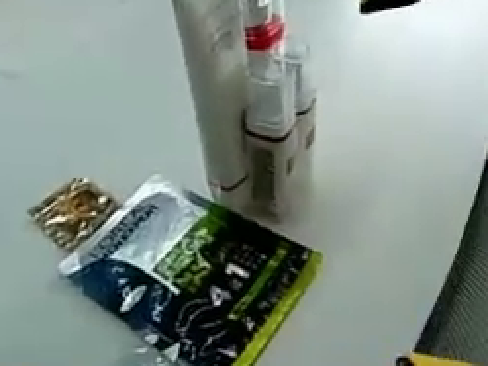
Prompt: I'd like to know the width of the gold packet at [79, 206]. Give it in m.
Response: 0.060

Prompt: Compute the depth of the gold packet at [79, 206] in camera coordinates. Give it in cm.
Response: 34.5

